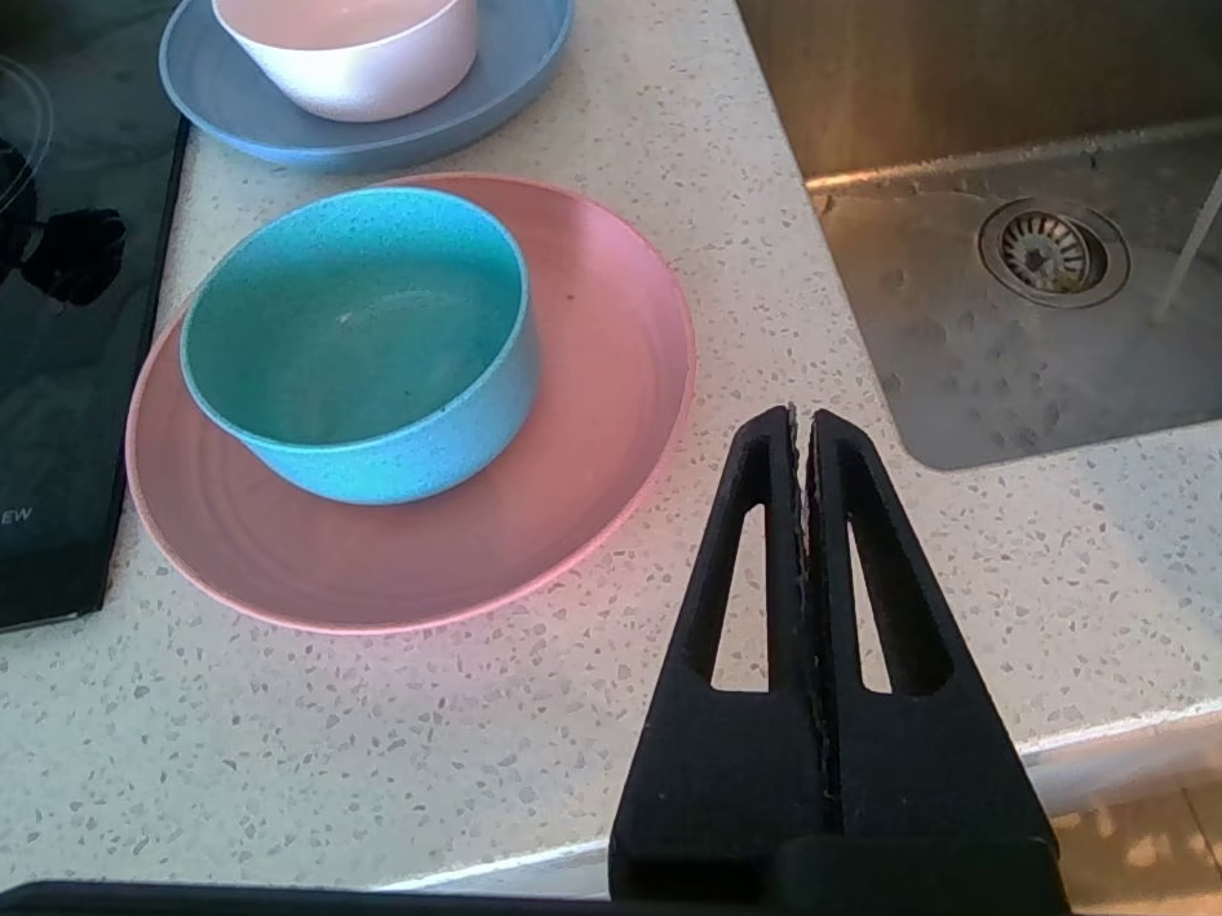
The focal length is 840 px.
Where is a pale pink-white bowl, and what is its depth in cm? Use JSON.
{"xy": [366, 60], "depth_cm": 36.9}
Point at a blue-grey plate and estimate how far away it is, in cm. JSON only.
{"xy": [227, 98], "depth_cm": 39.5}
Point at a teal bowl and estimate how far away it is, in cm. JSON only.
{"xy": [361, 357], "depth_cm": 32.8}
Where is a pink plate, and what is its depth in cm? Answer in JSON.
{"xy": [326, 566], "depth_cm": 29.3}
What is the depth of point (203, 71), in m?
0.399
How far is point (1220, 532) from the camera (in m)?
0.300
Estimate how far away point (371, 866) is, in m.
0.248
